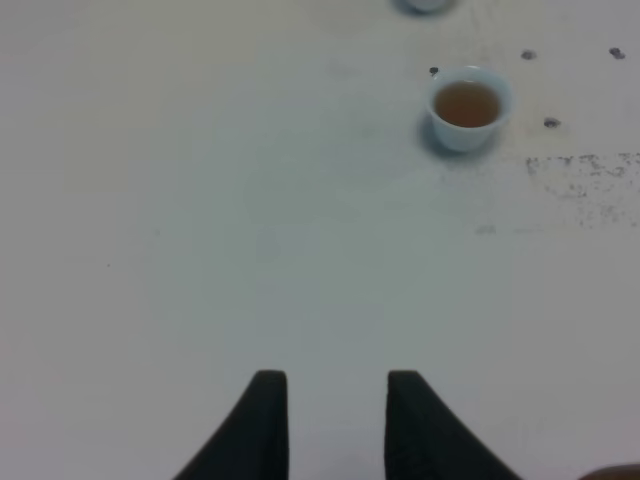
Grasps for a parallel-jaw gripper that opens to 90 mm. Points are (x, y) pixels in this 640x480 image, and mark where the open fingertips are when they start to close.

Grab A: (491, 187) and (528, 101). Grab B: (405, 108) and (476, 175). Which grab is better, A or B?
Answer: B

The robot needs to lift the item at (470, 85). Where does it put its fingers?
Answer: [[406, 116], [521, 135]]

